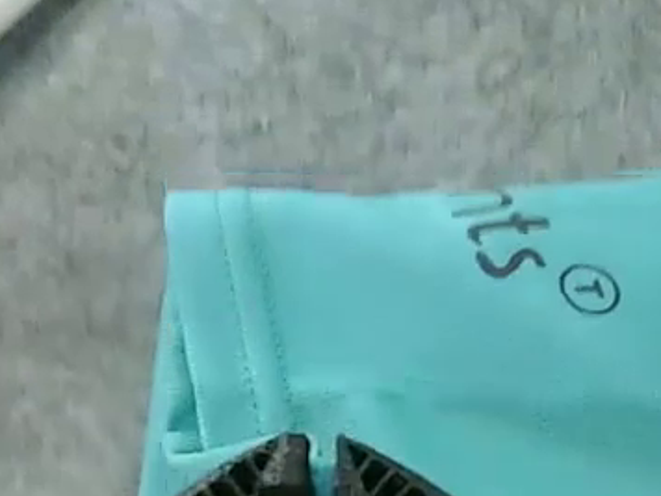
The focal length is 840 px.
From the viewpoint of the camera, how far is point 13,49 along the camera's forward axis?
21.1 centimetres

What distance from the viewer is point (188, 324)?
15.1 centimetres

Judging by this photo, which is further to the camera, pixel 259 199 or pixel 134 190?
pixel 134 190

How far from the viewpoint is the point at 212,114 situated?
0.20 m

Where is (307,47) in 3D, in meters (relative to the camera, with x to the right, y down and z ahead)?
(-0.005, -0.048, 0.207)

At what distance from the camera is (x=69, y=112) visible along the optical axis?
0.676 ft

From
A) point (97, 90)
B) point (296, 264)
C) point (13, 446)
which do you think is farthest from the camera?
point (97, 90)

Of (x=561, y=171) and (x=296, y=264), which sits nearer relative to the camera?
(x=296, y=264)

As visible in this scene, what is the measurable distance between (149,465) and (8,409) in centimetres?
3.6

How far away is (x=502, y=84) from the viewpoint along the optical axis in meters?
0.20

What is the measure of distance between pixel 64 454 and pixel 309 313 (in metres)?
0.07

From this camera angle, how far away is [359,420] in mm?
142

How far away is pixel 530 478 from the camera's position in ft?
0.45

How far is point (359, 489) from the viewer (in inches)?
4.45

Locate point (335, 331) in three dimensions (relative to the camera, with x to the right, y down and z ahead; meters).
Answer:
(0.001, 0.015, 0.147)

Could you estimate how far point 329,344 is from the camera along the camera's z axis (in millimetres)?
147

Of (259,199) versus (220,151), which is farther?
(220,151)

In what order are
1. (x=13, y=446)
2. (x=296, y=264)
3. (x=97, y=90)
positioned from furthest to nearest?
(x=97, y=90) → (x=13, y=446) → (x=296, y=264)

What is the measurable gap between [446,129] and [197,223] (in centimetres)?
7.2

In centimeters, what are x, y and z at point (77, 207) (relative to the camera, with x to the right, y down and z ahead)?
(-5.9, -0.9, 19.9)

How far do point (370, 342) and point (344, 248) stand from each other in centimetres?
1.8

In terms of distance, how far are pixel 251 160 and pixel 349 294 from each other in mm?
62

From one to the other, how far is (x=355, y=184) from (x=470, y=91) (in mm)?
35
